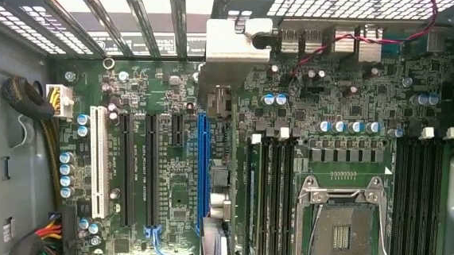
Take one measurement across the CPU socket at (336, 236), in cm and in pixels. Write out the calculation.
True size ≈ 7.4 cm
Endpoints: (294, 236), (385, 238)
Size in the image = √((385 - 294)² + (238 - 236)²) = 91 px
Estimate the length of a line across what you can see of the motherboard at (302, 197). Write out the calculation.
True size ≈ 31.6 cm
Endpoints: (62, 197), (445, 197)
Size in the image = 445 - 62 = 383 px
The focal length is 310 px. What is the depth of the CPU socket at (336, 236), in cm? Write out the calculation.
Distance from the camera = focal length × true size / size in the image = 310 × 7.4 / 91 = 25.2 cm
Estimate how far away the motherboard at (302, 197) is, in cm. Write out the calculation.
Distance from the camera = focal length × true size / size in the image = 310 × 31.6 / 383 = 25.6 cm
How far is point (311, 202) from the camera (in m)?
0.254
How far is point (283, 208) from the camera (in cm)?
25.6
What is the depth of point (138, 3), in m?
0.149
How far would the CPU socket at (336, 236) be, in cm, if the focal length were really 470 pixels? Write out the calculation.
Distance from the camera = focal length × true size / size in the image = 470 × 7.4 / 91 = 38.2 cm
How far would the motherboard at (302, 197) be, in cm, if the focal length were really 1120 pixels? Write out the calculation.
Distance from the camera = focal length × true size / size in the image = 1120 × 31.6 / 383 = 92.4 cm
